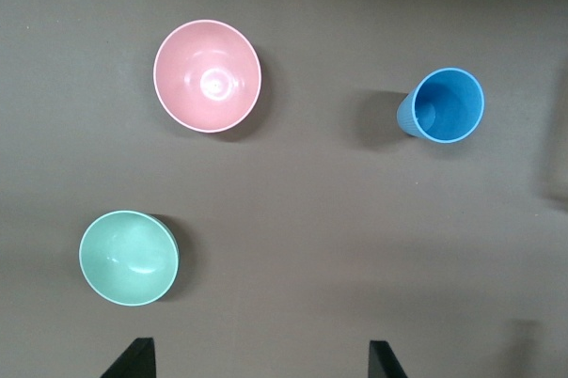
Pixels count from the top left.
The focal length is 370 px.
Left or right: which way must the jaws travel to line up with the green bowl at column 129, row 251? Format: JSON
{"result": "left"}

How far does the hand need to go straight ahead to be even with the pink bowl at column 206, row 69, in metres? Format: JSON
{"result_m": 0.354}

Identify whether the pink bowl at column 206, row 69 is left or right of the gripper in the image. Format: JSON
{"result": "left"}

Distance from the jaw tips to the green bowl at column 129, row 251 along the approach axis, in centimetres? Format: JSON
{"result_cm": 37.8}

